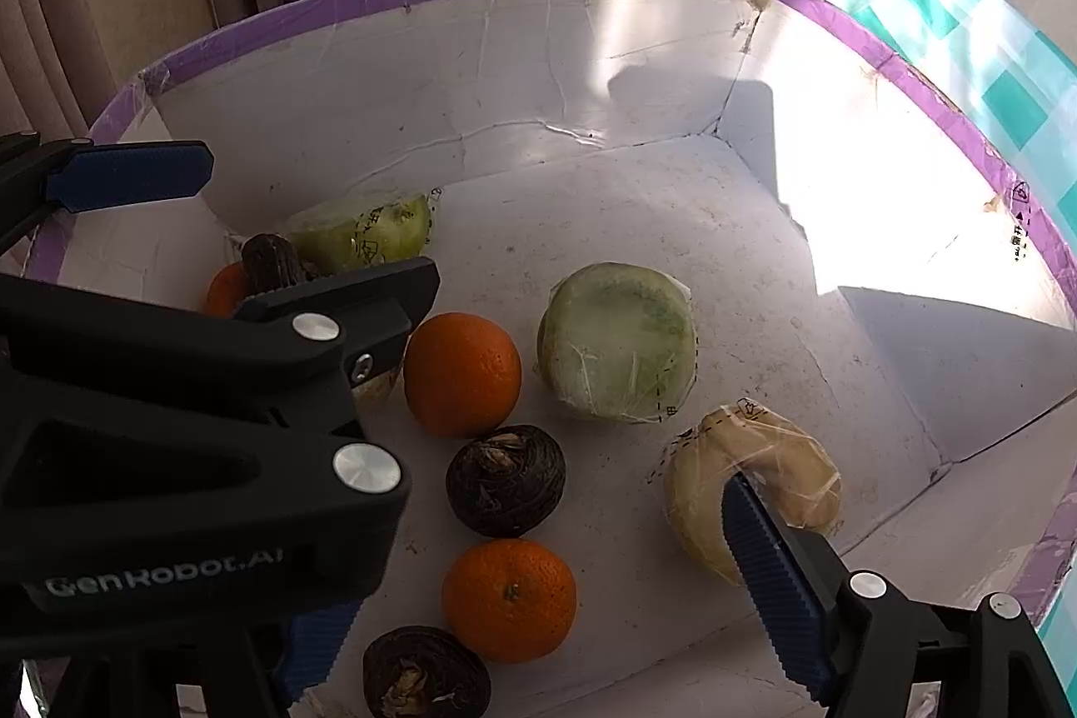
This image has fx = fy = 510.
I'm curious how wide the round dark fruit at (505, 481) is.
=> Approximately 4.1 cm
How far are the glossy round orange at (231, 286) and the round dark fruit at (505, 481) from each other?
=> Approximately 13.3 cm
